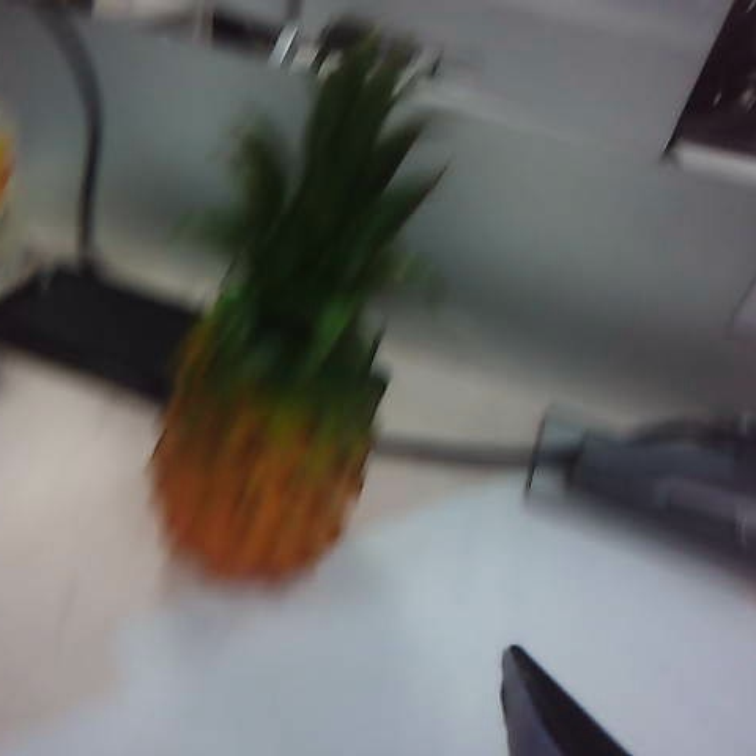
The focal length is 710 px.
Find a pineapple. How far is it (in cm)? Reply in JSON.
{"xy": [260, 455], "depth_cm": 27.4}
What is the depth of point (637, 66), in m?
0.494
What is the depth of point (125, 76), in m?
0.496
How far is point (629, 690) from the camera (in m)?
0.316
